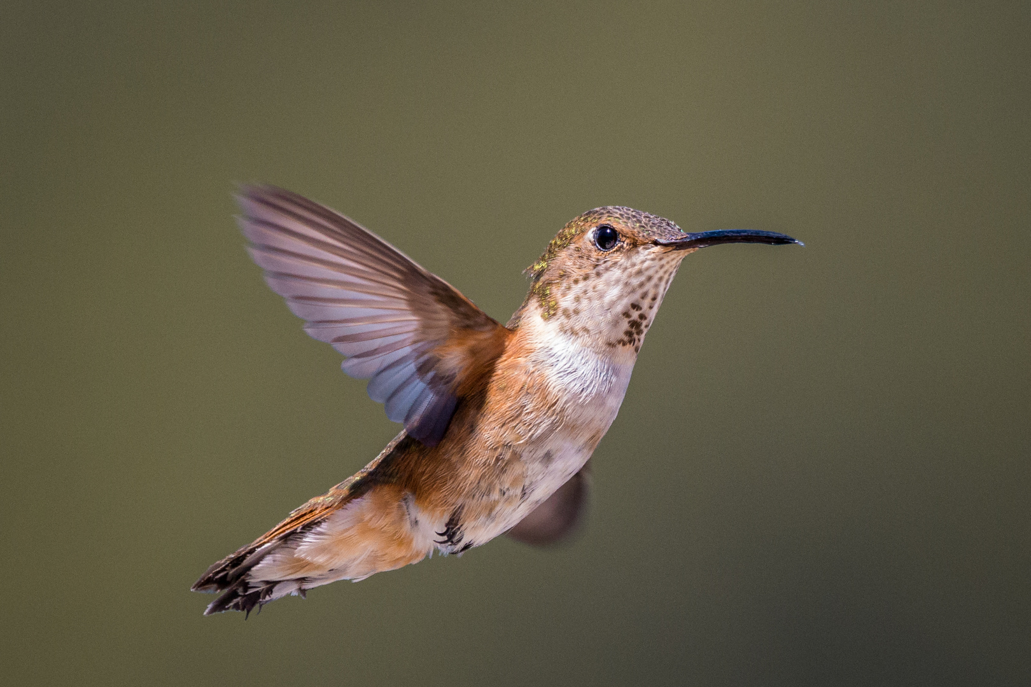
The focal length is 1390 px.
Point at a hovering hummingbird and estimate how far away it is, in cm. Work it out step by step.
Pixel: (452, 388)
Opposite edges: (193, 586), (770, 232)
Apparent span = √((770 - 193)² + (586 - 232)²) = 677 px
Real span ≈ 7.7 cm
Distance = focal length · real span / apparent span = 1390 · 7.7 / 677 = 15.8 cm
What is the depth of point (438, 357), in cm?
15.8
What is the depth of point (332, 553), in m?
0.163
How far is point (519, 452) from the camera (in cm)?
15.7
